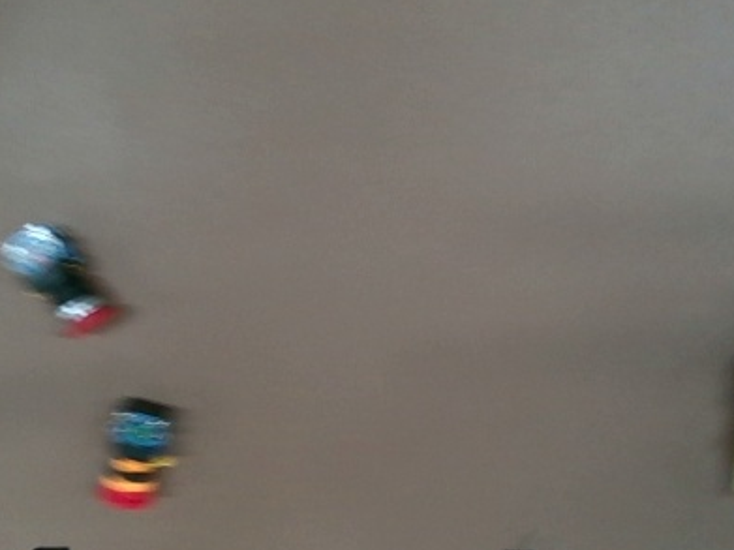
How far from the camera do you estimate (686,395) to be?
0.551 m

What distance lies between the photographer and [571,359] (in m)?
0.541

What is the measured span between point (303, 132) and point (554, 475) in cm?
31.8

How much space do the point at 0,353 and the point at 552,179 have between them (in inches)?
16.43

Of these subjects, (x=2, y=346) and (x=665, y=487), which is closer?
(x=2, y=346)

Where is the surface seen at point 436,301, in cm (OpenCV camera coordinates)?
(5.0, 1.9, 52.9)

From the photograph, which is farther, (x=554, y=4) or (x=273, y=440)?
(x=273, y=440)

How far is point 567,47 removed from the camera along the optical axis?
50.6 cm

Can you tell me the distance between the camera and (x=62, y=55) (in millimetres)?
488

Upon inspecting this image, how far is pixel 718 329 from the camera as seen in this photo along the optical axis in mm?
544

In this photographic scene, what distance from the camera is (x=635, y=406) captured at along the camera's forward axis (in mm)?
550

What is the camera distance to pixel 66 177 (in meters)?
0.501

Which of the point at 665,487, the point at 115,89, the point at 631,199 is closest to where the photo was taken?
the point at 115,89

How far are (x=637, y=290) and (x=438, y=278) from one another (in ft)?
0.477

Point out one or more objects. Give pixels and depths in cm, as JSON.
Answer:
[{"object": "red buttons", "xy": [134, 451], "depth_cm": 50.3}]

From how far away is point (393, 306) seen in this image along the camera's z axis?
0.527 metres

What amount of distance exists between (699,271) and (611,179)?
0.313 feet

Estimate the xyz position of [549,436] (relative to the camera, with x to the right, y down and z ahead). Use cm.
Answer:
(13.7, 12.2, 55.0)
